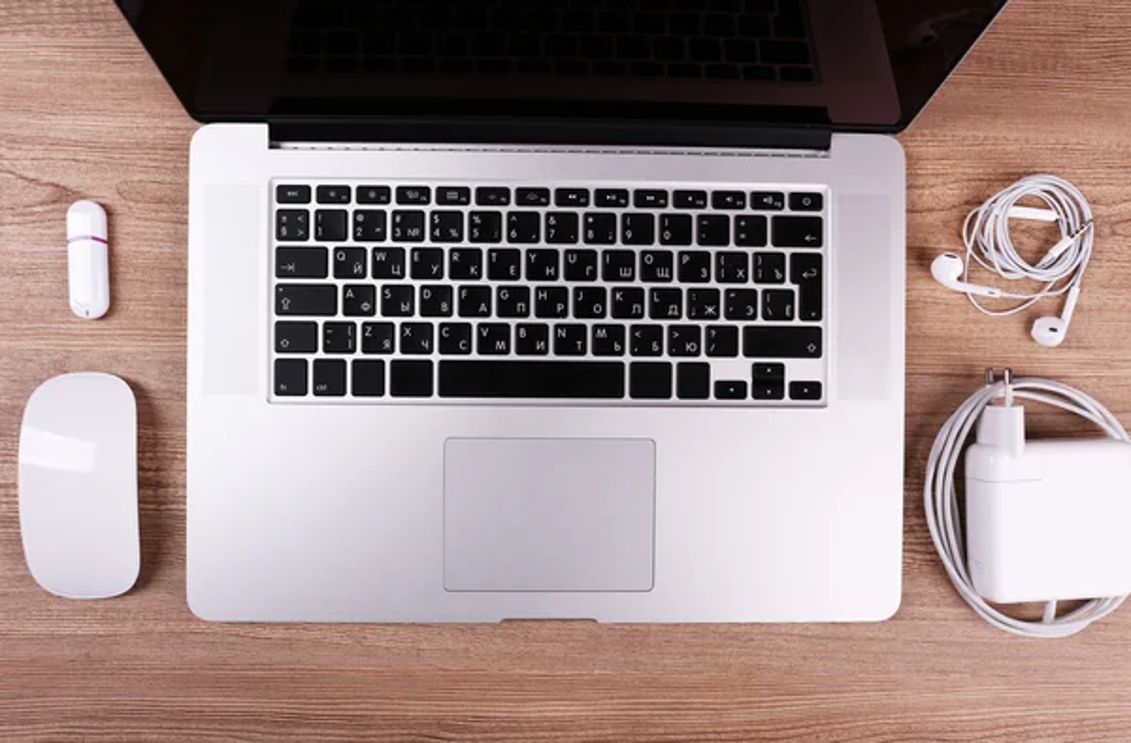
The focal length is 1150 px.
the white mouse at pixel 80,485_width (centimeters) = 6
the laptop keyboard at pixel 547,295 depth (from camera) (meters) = 0.58
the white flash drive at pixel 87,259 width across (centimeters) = 2
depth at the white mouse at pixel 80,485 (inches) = 23
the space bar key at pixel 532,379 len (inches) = 4
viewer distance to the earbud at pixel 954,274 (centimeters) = 59
